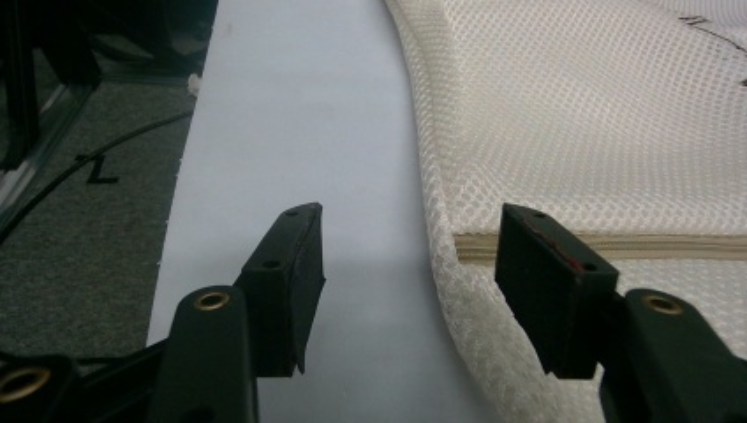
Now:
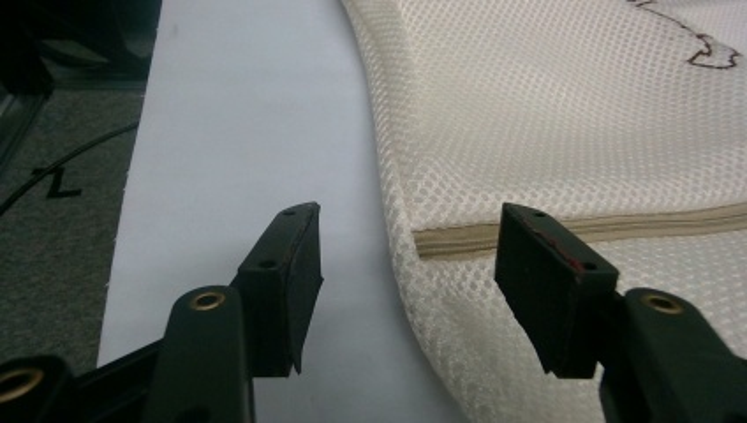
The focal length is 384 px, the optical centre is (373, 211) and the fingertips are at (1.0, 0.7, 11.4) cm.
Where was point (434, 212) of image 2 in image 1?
[474, 217]
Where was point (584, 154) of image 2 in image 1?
[627, 170]
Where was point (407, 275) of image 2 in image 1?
[446, 277]
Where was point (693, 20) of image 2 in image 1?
out of view
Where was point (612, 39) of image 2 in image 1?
[661, 57]
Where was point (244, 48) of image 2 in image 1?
[293, 49]
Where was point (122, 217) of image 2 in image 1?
[173, 204]
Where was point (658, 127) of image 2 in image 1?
[706, 148]
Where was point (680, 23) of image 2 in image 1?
[736, 44]
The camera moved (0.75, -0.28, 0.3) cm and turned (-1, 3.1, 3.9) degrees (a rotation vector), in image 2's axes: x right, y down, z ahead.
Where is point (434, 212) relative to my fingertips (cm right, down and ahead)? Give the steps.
In image 1: (474, 217)
Lens distortion: small
With the camera's turn undone = (474, 217) rotated by (1, -3.1, -3.9) degrees = (452, 204)
Parallax in x = 452 - 434 = 18 px
Pixels from centre = 452 - 373 = 79 px
Depth = (focal length * move right - pixels from centre * move ahead) / parallax = (384 * 0.75 - 79 * 0.3) / 18 = (288 - 23.7) / 18 = 264.3 / 18 = 14.7 cm
Right of the camera = (x - centre x) * depth / focal length = (434 - 373) * 14.7 / 384 = 2.3 cm
Down from the camera = (y - centre y) * depth / focal length = (212 - 211) * 14.7 / 384 = 0.0 cm
Offset = (right, down, depth) - fingertips = (2.3, 0.0, 14.7) - (1.0, 0.7, 11.4) = (1.3, -0.7, 3.3) cm
Between the fingers? no
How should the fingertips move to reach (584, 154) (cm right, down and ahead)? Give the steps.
In image 1: (627, 170)
Lens distortion: small, but the point shifts too little to triangulate reliably
Depth: about 17.8 cm
Right of the camera = (x - centre x) * depth / focal length = (584 - 373) * 17.8 / 384 = 9.8 cm
Down from the camera = (y - centre y) * depth / focal length = (154 - 211) * 17.8 / 384 = -2.6 cm
Offset = (right, down, depth) - fingertips = (9.8, -2.6, 17.8) - (1.0, 0.7, 11.4) = (8.8, -3.3, 6.4) cm
Between the fingers? no
